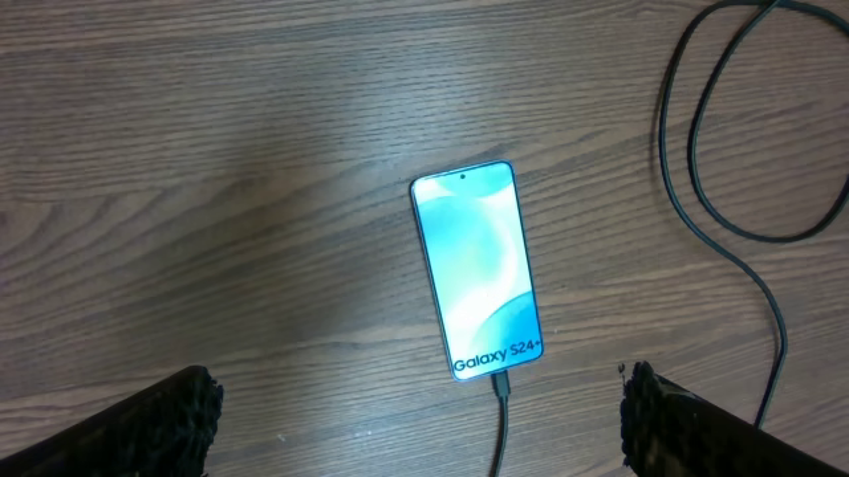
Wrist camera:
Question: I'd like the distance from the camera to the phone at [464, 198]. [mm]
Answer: approximately 306 mm

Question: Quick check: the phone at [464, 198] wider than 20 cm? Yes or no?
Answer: no

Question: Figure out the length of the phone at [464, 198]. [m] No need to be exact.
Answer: approximately 0.16 m

